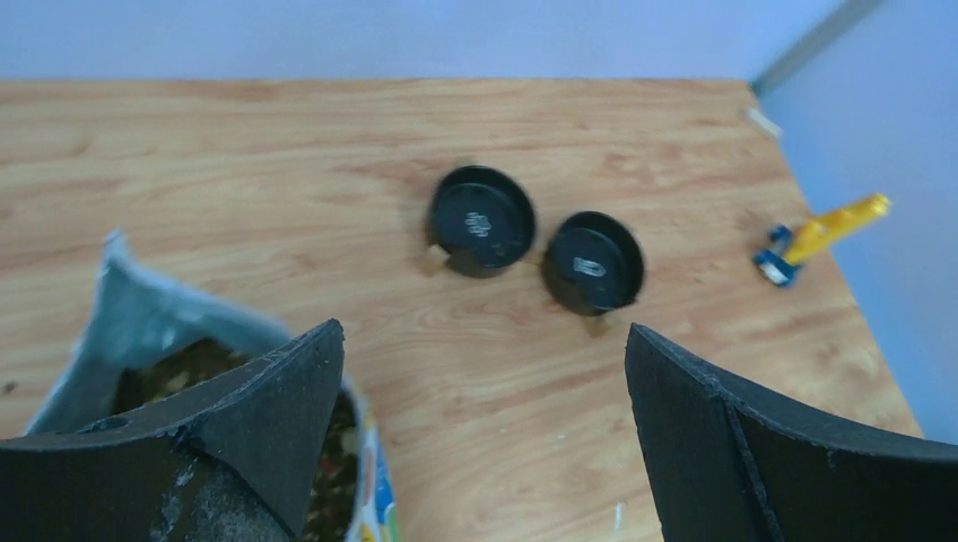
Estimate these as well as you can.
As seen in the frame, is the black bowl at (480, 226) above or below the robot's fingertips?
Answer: In the frame, the black bowl at (480, 226) is above the robot's fingertips.
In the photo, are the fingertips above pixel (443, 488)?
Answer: Yes.
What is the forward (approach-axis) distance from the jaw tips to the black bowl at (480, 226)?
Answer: For the fingertips to be even with the black bowl at (480, 226), the arm must advance 13.0 inches.
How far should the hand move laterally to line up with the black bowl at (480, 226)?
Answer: The left-right offset of the black bowl at (480, 226) with respect to the end effector is 0.3 inches left.
